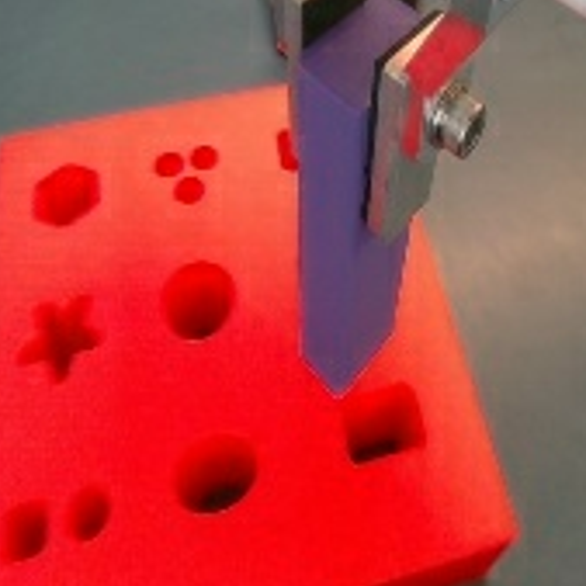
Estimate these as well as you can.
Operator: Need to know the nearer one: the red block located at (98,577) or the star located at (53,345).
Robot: The red block is closest.
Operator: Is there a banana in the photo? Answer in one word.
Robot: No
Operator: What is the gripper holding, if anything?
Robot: The gripper is holding a long purple block with flat sides.
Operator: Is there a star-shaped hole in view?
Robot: Yes, there is a star-shaped hole on the left side of the red block.
